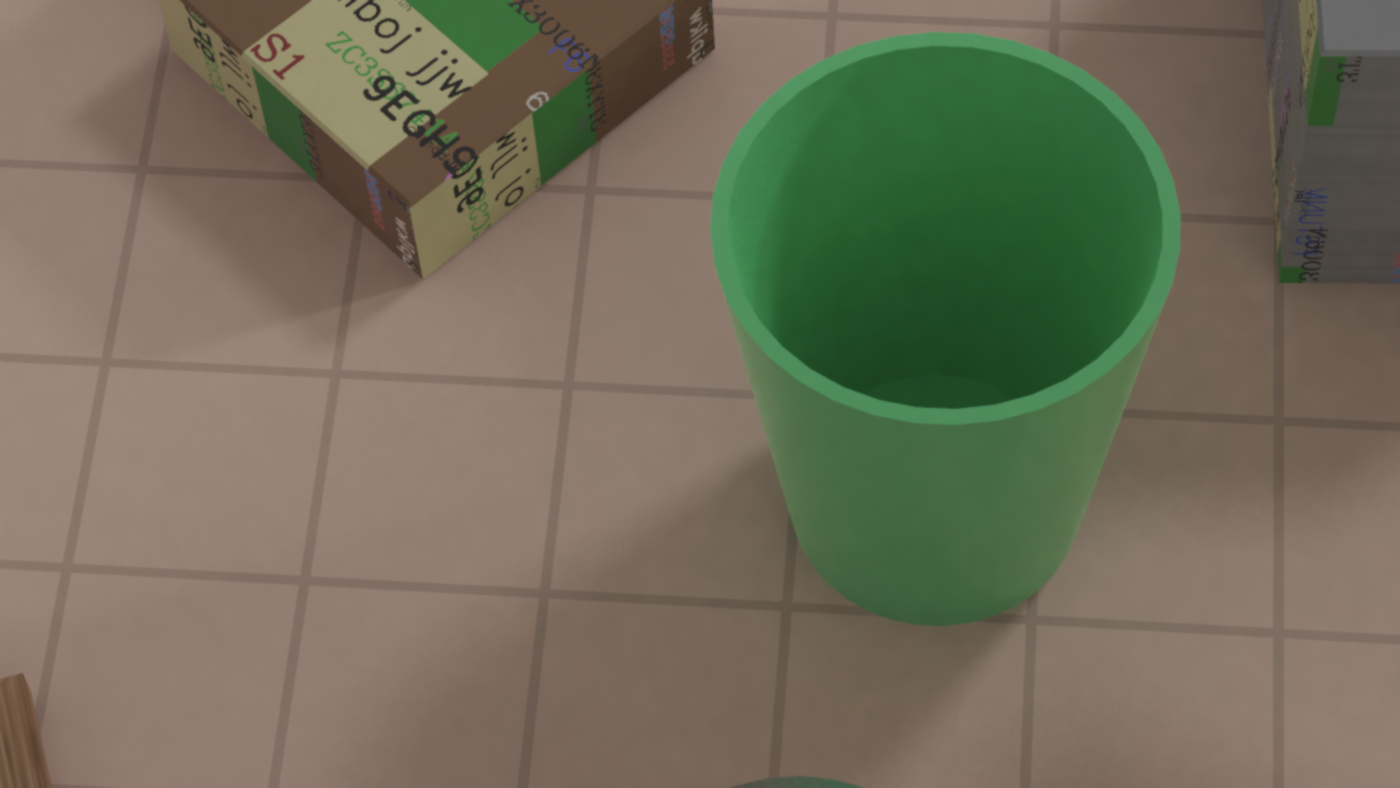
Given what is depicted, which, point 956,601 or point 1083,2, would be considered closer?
point 956,601

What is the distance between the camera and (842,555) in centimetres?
67.9

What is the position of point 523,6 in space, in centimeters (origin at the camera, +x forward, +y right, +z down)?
(74.0, -3.5, -7.7)

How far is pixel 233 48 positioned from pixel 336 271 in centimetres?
4.9

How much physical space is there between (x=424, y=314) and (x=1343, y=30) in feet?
0.62

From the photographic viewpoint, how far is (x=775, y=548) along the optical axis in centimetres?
70.6

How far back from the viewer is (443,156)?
72.2 cm

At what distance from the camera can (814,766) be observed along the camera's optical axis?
0.68 metres

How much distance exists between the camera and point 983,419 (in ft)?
2.00

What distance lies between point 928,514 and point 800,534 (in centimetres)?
5.5

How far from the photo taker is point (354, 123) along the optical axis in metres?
0.73

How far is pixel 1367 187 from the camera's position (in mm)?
702

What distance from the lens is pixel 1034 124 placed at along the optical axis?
657mm

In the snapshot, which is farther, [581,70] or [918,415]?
[581,70]

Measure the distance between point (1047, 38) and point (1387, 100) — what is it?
10.4cm

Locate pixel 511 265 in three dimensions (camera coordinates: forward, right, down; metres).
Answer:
(0.741, -0.038, -0.026)

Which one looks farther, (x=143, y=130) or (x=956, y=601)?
(x=143, y=130)

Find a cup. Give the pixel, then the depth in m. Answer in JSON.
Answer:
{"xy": [945, 295], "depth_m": 0.701}
